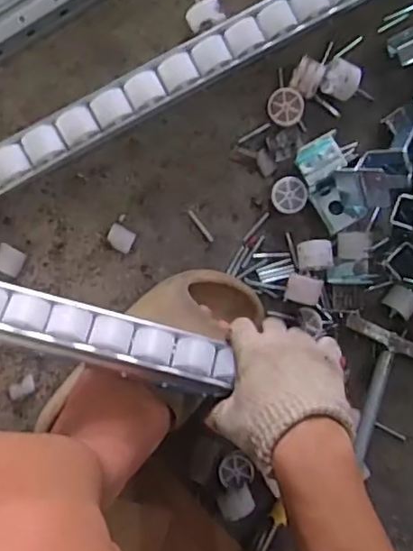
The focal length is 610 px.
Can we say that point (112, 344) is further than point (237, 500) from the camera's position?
No

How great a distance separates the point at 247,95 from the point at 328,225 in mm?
156

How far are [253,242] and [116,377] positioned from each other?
194 millimetres

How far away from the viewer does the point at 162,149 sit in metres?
0.61

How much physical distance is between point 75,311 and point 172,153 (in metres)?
0.20

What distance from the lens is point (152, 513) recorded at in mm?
608

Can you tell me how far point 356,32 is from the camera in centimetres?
61.7

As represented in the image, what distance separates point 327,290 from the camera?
61.6 cm

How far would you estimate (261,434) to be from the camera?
1.413 ft

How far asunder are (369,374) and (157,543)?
0.27 metres

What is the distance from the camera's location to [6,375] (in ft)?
2.01

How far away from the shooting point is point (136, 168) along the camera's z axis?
24.18 inches

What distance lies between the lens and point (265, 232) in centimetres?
62.0

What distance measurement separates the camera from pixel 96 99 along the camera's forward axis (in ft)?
1.88

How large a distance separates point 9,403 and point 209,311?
0.22 meters

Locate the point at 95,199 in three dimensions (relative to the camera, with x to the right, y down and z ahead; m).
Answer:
(-0.110, -0.075, 0.612)

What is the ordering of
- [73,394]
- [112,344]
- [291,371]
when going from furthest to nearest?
[73,394] > [112,344] > [291,371]

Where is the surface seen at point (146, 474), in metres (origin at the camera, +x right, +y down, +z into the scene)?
(-0.060, 0.199, 0.611)

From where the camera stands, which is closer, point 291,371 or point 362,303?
point 291,371

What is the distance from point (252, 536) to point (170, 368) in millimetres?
232

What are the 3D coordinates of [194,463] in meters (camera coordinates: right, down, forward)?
(-0.012, 0.191, 0.616)

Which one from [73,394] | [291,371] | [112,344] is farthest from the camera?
[73,394]

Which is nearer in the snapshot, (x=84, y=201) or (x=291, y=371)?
(x=291, y=371)
